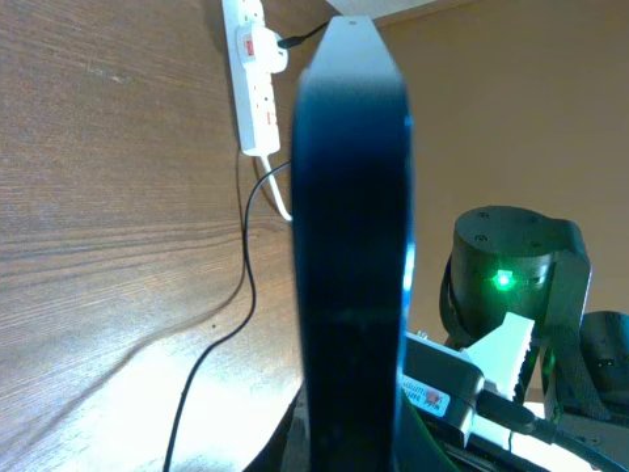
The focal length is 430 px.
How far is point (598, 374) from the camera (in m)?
0.24
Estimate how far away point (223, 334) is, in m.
0.49
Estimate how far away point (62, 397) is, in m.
0.32
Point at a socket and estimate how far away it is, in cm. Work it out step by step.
Location: (256, 116)
Edges: (232, 79), (270, 74)
Span in pixels = sqrt((270 - 232)**2 + (79 - 74)**2) = 38 px
Real span ~ 5.1 cm
Distance = focal length * real span / span in pixels = 430 * 5.1 / 38 = 57.7 cm
